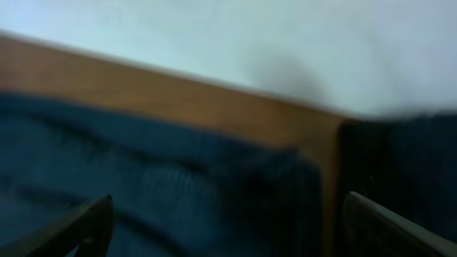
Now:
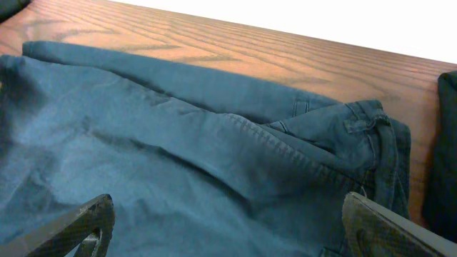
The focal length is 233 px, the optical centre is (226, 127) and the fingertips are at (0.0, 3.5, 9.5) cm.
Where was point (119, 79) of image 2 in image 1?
[51, 135]
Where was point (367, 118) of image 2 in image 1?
[286, 165]
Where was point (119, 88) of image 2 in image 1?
[54, 141]
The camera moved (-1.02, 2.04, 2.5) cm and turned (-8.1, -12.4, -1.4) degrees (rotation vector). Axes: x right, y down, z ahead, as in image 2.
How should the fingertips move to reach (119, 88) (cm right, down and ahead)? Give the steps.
Match in image 1: (54, 141)
Lens distortion: small, but the point shifts too little to triangulate reliably
Depth ≈ 28.7 cm
Right of the camera ≈ -13.3 cm
Down from the camera ≈ -4.9 cm
From the fingertips = (right, down, depth) - fingertips = (-13.3, -4.9, 28.7) - (0.0, 3.5, 9.5) = (-13.3, -8.4, 19.2) cm
Is that point where the fingertips would close? no
